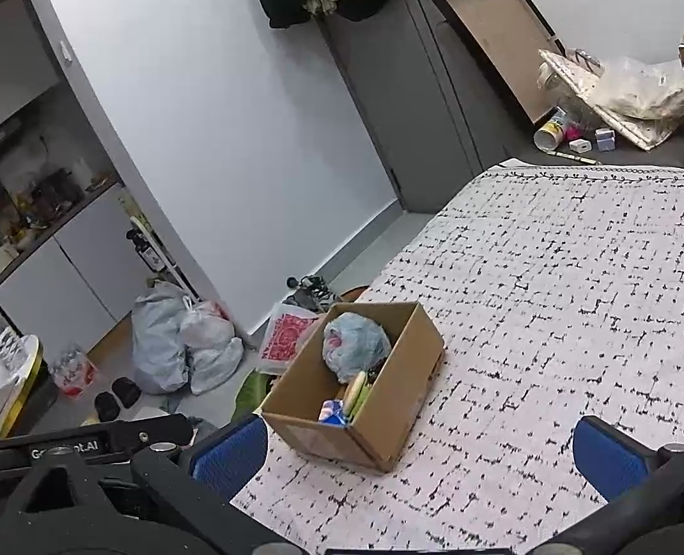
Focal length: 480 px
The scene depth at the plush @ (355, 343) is 24.6 in.
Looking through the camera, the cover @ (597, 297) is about 22.1 in away.
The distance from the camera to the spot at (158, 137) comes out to 58.0 in.
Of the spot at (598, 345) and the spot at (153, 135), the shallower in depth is the spot at (598, 345).
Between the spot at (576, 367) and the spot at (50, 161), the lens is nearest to the spot at (576, 367).
